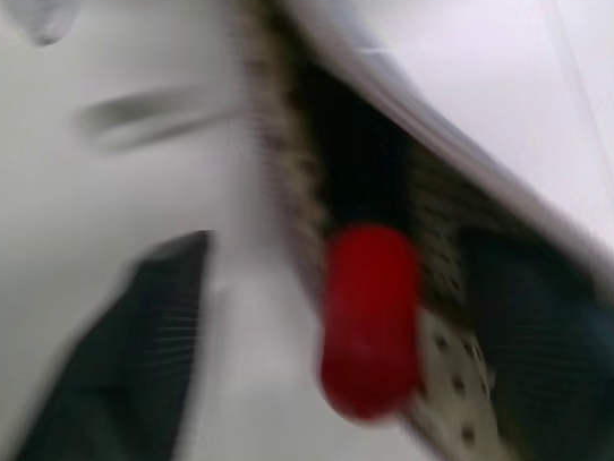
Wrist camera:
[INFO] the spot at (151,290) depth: 7.2cm.
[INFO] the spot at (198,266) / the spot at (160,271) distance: 1.8cm.
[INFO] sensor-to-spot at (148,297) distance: 7.0cm.
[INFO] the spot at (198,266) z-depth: 9.4cm.
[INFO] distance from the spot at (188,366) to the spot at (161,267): 2.0cm.
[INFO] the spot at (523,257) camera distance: 8.0cm.
